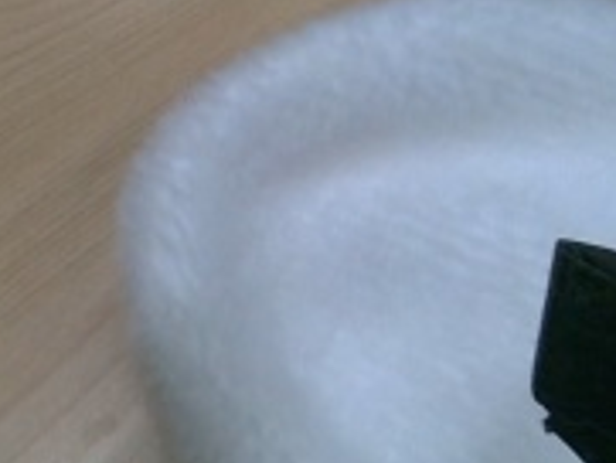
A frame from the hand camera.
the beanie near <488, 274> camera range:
8.1 inches
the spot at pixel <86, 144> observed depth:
8.1 inches
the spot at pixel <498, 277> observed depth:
8.1 inches
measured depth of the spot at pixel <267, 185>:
8.2 inches
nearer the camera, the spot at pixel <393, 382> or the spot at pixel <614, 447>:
the spot at pixel <614, 447>
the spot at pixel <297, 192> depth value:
8.2 inches
